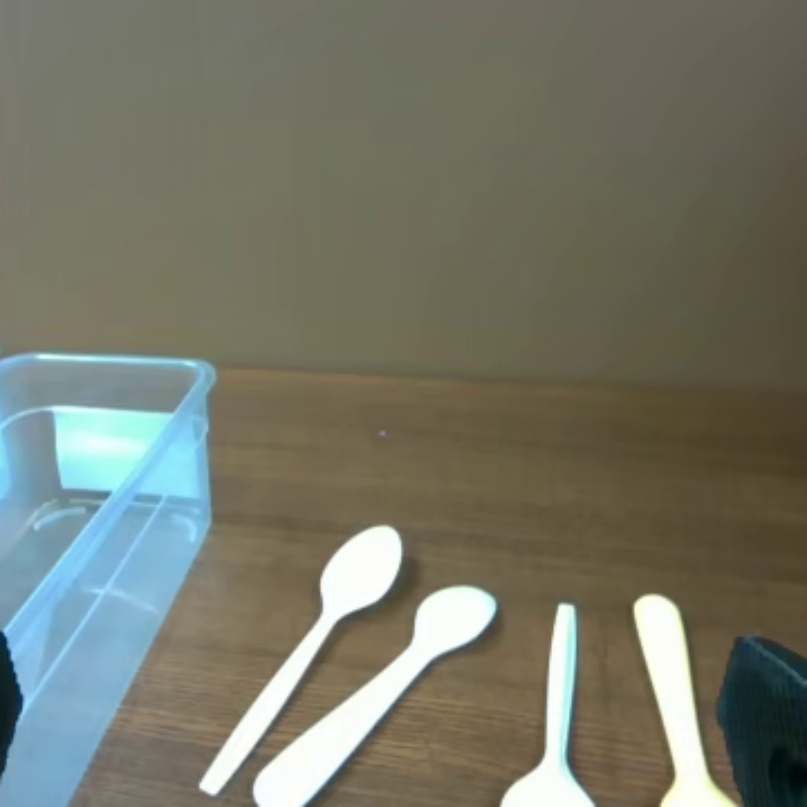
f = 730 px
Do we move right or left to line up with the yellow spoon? right
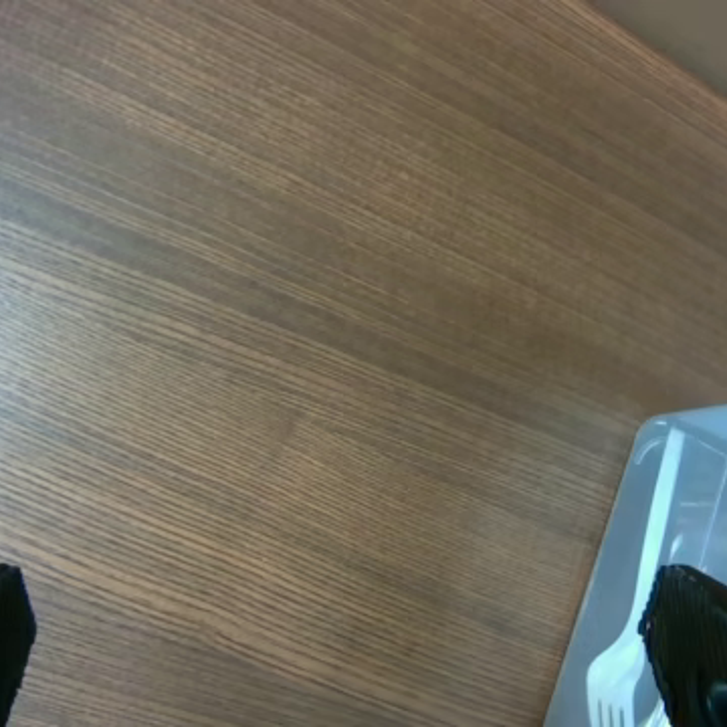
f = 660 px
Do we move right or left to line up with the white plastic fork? right
